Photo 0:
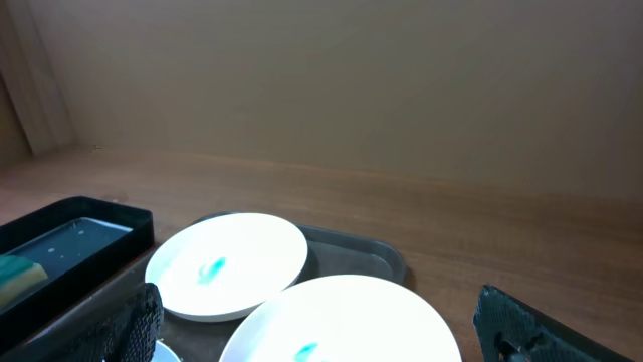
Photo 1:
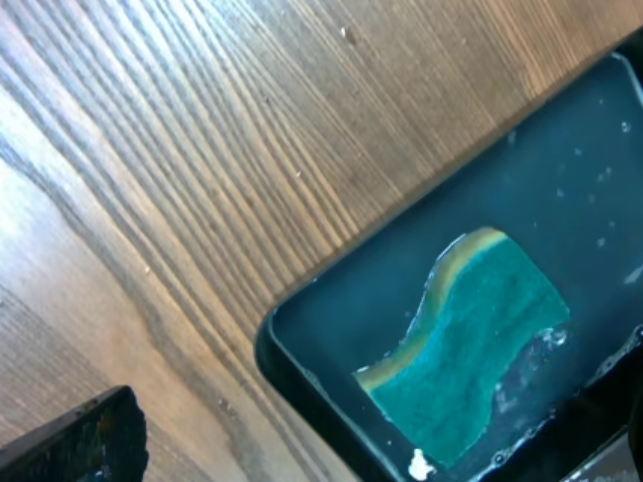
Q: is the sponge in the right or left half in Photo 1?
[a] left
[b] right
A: b
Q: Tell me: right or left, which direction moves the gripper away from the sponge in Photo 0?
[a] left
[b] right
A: b
